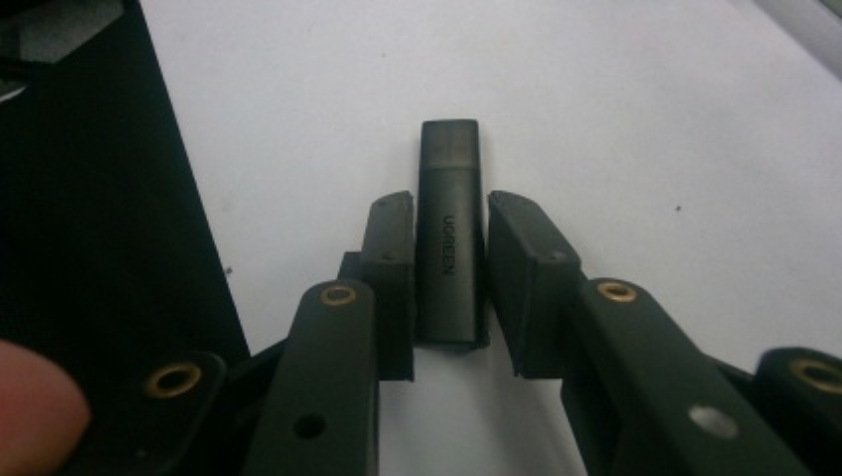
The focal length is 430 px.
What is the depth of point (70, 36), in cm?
109.7
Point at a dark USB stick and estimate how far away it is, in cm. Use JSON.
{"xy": [449, 169], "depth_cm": 10.2}
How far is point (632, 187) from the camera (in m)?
0.11
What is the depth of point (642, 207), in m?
0.11
